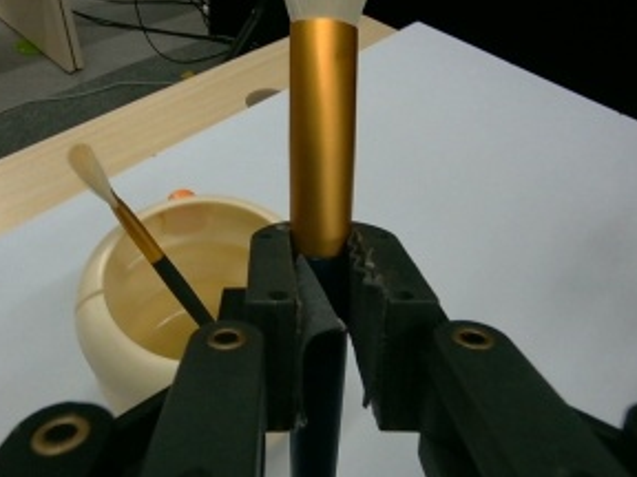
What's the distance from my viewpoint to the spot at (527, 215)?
The camera's distance to the spot at (527, 215) comes out to 38.9 cm.
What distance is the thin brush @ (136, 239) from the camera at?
The thin brush @ (136, 239) is at a depth of 18.9 cm.
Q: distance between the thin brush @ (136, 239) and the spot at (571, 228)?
A string stretched from the thin brush @ (136, 239) to the spot at (571, 228) would measure 33.4 cm.
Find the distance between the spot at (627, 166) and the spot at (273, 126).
The spot at (627, 166) and the spot at (273, 126) are 32.0 cm apart.
